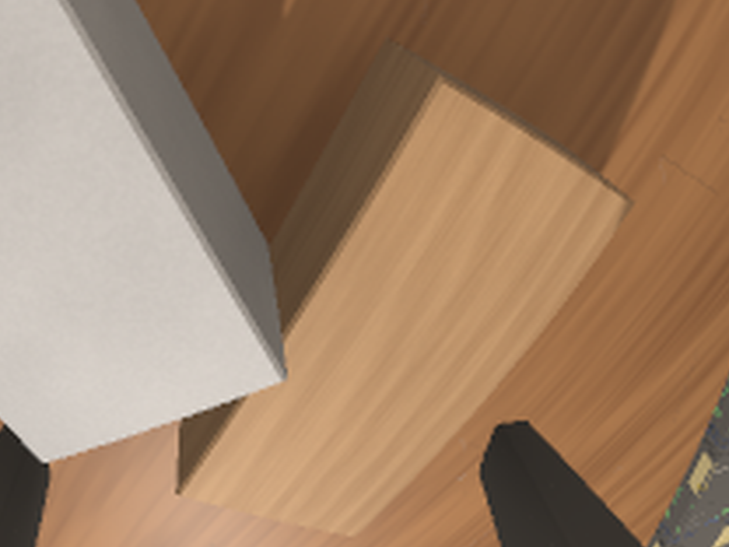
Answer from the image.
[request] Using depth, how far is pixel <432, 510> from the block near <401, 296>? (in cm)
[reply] From pixel <432, 510> to the block near <401, 296> it is 10.2 centimeters.
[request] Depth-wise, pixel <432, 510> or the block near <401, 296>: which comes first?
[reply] From the camera's viewpoint, the closer of pixel <432, 510> and the block near <401, 296> is the block near <401, 296>.
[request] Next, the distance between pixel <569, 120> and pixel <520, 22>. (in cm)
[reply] Pixel <569, 120> and pixel <520, 22> are 2.2 centimeters apart.
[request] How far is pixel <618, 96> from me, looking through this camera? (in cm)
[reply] In camera coordinates, pixel <618, 96> has a depth of 11.1 centimeters.
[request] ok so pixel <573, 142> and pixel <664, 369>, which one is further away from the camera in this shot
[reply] Of the pair pixel <573, 142> and pixel <664, 369>, the one farther out is pixel <664, 369>.
